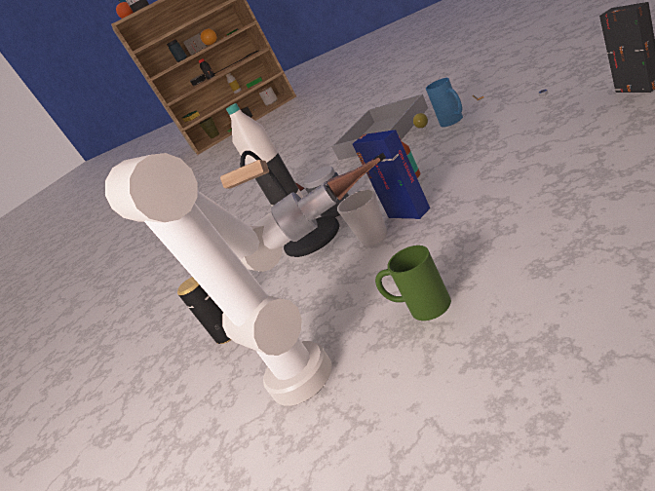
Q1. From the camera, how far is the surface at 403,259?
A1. 76 cm.

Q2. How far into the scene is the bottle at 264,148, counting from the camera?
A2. 129 cm.

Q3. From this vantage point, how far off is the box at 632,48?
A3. 96 cm.

